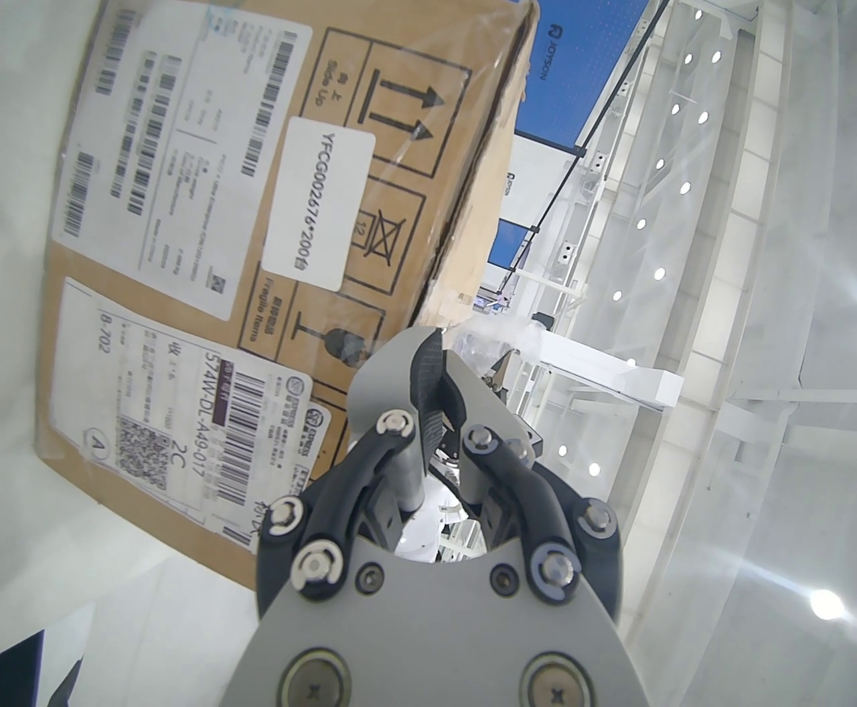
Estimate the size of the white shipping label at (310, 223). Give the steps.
Actual span ≈ 5.0 cm
Edges: (298, 280), (333, 125)
Span in pixels = sqrt((333 - 298)^2 + (280 - 125)^2) = 159 px
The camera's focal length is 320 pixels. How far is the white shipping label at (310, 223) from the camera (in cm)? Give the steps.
Depth = focal length * actual span / span in pixels = 320 * 5.0 / 159 = 10.1 cm
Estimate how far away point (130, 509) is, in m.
0.133
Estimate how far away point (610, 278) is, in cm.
585.7
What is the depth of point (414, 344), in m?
0.102
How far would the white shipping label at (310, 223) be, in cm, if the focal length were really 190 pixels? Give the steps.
Depth = focal length * actual span / span in pixels = 190 * 5.0 / 159 = 6.0 cm
